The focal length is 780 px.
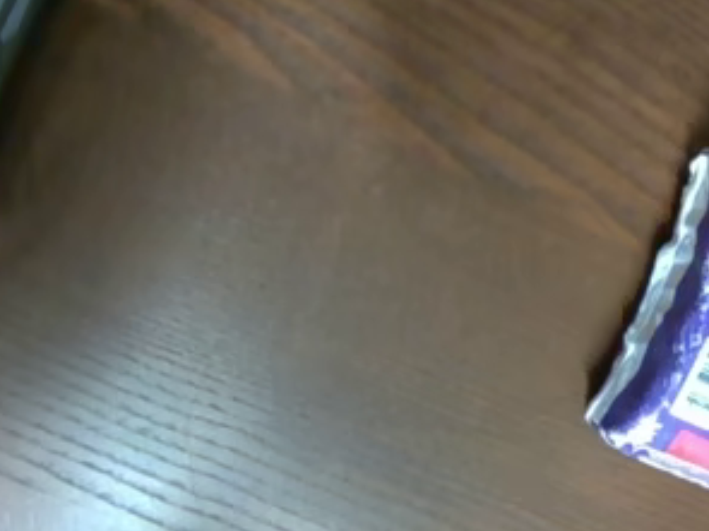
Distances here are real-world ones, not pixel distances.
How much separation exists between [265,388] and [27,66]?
146 millimetres

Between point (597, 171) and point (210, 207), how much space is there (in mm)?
158

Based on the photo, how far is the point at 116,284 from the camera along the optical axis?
32.1 cm

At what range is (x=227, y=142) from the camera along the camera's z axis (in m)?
0.320

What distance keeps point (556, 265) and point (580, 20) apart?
0.335 feet

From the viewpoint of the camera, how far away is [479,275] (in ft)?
1.066

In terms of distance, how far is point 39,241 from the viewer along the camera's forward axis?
1.050 feet

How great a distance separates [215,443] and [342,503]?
57mm

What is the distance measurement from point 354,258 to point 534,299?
77mm

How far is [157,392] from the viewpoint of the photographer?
12.75 inches

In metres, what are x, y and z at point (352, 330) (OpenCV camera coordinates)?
(0.000, 0.027, 0.325)

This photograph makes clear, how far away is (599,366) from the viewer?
12.93 inches

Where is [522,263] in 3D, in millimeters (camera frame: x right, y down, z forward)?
(71, -1, 325)

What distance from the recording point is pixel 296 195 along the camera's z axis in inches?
12.66

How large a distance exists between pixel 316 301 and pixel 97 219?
8.6 cm

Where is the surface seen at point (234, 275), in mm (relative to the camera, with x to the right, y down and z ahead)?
(-45, 4, 322)

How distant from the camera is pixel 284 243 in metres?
0.322

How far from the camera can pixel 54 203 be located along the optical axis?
1.048 feet
